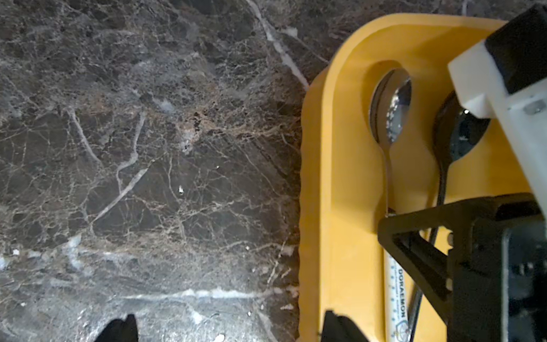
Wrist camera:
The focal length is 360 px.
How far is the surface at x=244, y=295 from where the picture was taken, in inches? 9.6 in
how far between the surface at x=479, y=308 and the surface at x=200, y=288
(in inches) 5.9 in
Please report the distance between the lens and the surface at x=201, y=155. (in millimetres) 231 mm
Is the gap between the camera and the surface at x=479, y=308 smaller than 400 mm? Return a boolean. true
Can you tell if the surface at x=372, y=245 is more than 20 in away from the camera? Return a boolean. false
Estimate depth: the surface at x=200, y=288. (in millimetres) 235 mm
